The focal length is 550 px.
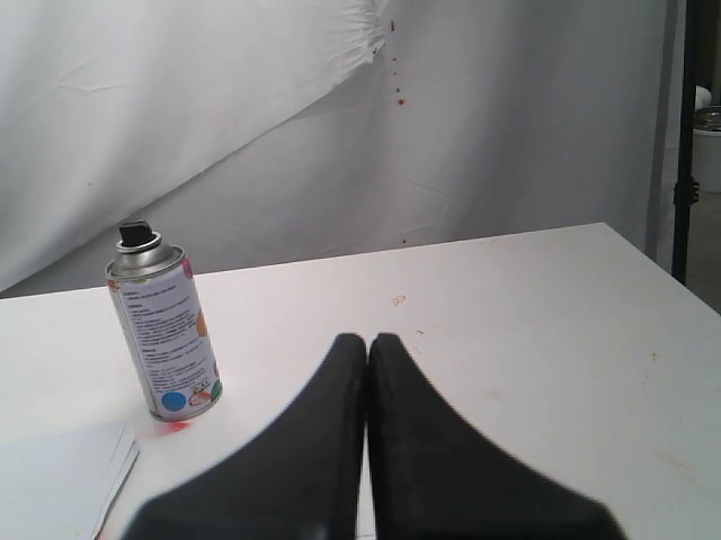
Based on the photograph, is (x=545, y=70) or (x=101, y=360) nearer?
(x=101, y=360)

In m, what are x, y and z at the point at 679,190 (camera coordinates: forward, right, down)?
(0.929, 0.530, -0.096)

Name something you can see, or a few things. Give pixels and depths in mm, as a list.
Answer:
- can (165, 326): 416 mm
- paper (56, 485): 398 mm

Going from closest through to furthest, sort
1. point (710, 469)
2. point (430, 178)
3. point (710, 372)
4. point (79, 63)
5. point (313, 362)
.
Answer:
point (710, 469) → point (710, 372) → point (313, 362) → point (79, 63) → point (430, 178)

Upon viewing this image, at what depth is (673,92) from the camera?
93.1cm

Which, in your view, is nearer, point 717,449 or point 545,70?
point 717,449

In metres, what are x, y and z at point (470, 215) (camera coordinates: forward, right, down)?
(1.007, 0.201, -0.060)

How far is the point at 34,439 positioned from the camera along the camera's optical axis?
0.450 m

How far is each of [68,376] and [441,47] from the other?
70.5 cm

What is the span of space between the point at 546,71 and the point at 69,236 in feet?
2.753

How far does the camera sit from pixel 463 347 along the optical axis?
19.38 inches

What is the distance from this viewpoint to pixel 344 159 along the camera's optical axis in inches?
37.72

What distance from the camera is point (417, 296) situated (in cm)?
58.7

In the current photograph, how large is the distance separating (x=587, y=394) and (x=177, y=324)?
31.2 centimetres

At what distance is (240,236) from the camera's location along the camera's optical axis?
3.283ft

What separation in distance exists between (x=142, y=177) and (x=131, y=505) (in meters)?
0.656

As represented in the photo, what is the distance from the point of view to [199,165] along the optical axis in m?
0.935

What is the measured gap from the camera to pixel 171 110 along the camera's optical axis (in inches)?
35.00
